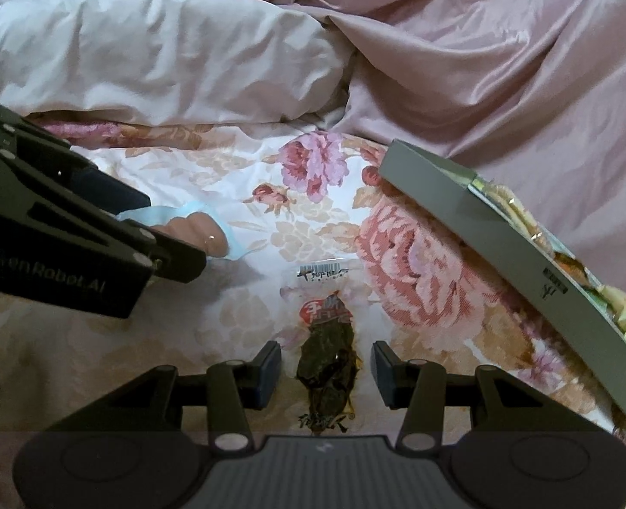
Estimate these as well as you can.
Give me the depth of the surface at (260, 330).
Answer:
7.0 inches
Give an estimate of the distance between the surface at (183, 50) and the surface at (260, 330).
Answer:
11.0 inches
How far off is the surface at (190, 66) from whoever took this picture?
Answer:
10.5 inches
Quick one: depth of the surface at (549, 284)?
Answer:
6.9 inches
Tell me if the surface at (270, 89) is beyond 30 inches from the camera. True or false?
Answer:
False
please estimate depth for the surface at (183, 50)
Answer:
9.9 inches
